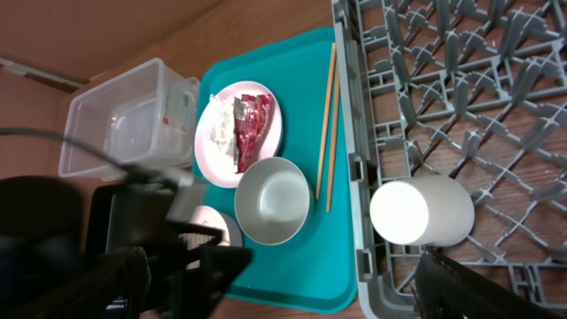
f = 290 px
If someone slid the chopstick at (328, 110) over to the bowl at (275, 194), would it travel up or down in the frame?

down

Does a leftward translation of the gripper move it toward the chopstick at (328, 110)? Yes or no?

no

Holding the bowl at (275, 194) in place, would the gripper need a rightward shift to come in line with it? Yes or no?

no

